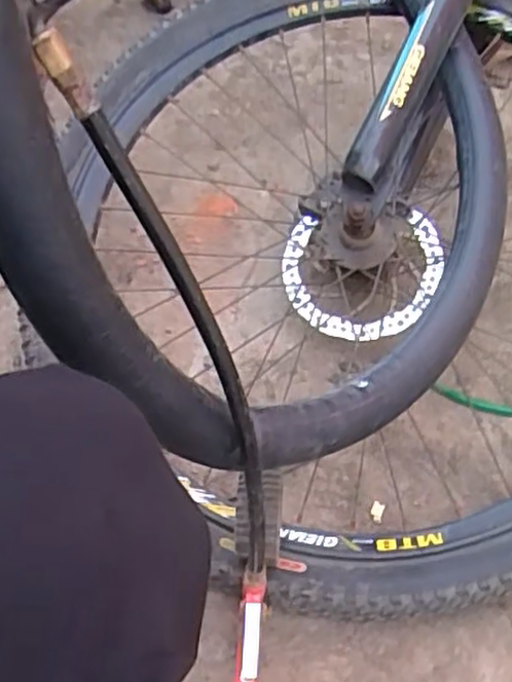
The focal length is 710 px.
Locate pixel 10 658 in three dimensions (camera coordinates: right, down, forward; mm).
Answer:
(-65, 84, 185)

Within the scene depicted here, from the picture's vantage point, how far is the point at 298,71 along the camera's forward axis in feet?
3.249

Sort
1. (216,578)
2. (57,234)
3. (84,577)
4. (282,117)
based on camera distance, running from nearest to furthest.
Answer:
(84,577) → (57,234) → (216,578) → (282,117)

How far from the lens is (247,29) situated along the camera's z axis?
0.762m

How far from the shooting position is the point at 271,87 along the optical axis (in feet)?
3.268

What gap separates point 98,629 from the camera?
19.4 cm

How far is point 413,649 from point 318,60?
0.806 metres

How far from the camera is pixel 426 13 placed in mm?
635

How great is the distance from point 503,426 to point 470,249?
175mm

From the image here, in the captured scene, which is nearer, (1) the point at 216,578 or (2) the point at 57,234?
(2) the point at 57,234

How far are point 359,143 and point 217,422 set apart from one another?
0.321 m

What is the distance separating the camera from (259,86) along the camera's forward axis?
39.11 inches

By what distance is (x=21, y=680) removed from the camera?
0.607 ft

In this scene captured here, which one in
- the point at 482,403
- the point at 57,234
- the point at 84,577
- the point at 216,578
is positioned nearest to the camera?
the point at 84,577

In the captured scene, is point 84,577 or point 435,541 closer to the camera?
point 84,577

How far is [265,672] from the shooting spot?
0.536 metres

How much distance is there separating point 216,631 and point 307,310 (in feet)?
1.008

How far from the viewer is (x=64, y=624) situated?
0.622ft

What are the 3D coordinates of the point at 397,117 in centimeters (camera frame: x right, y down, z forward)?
(12.2, -19.2, 61.8)

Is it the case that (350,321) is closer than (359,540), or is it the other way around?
(359,540)

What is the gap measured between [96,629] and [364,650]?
403mm

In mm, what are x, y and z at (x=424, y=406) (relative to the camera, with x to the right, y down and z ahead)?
(160, 62, 664)

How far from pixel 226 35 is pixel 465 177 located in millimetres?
303
